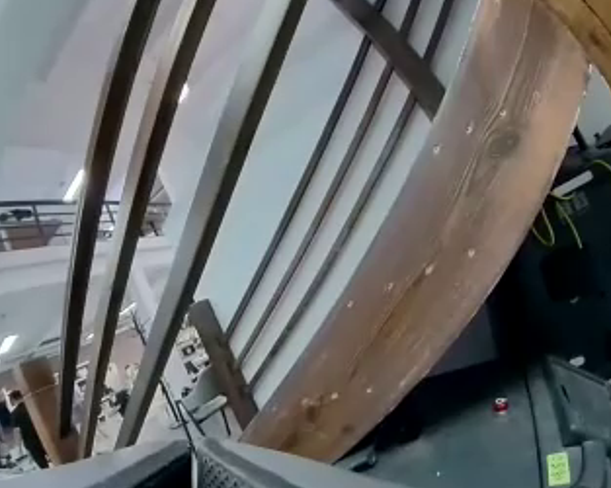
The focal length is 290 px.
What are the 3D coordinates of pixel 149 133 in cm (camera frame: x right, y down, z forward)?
(-30.0, -24.0, 53.8)

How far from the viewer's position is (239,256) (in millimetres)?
2309

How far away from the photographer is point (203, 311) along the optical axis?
2.380 m

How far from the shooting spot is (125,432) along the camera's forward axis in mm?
652

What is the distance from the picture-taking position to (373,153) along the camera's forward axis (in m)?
1.957

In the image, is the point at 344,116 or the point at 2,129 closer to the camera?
the point at 2,129

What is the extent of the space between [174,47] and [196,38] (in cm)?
4.8

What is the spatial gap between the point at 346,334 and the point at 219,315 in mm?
2069

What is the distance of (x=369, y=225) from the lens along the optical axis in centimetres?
197.1

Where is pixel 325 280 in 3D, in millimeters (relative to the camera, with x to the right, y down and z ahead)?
(137, 243, 2071)

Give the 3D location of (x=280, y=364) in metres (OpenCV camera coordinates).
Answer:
(-0.160, 0.926, 2.196)

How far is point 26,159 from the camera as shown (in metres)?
2.583

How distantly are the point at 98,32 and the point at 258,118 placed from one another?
334.8 cm

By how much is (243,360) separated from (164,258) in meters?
3.339

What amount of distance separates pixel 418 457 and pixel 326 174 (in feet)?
5.824

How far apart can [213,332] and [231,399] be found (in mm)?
594

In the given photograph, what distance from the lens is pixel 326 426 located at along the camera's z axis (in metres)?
0.556

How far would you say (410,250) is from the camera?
1.649ft

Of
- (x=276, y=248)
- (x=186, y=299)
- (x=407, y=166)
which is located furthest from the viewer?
(x=276, y=248)

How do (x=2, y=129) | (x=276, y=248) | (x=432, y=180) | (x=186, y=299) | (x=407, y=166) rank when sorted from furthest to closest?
(x=276, y=248) → (x=407, y=166) → (x=2, y=129) → (x=186, y=299) → (x=432, y=180)

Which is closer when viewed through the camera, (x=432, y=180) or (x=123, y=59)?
(x=432, y=180)

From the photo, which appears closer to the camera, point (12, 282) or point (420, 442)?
point (420, 442)

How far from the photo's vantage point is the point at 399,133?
1892 mm
